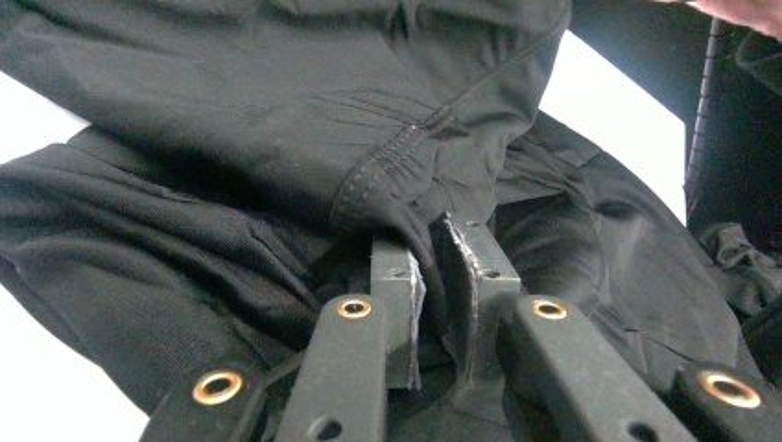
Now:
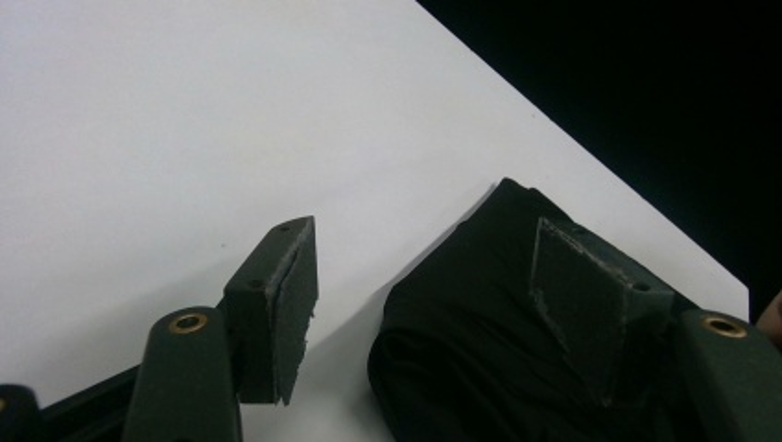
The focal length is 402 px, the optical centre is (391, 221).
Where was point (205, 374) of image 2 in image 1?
on the gripper
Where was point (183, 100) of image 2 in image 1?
out of view
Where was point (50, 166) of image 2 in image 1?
out of view
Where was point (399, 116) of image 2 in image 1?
out of view
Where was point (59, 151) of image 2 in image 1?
out of view
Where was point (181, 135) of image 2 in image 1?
out of view
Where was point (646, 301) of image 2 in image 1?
on the gripper
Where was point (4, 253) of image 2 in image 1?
out of view
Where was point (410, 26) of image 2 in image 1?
out of view
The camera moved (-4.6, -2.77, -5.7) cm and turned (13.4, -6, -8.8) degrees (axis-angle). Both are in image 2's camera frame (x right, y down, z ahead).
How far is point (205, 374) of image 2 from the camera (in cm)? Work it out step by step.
In image 1: it moves with the camera, so can't triangulate
Estimated depth ~ 5.4 cm
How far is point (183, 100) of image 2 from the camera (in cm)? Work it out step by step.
In image 1: out of view, so can't triangulate
Estimated depth ~ 19.4 cm
